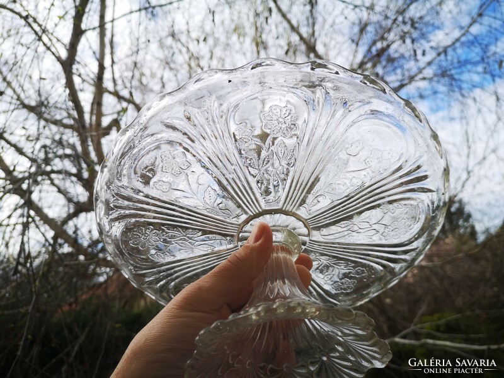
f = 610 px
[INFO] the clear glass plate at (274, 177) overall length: 0.295 m.
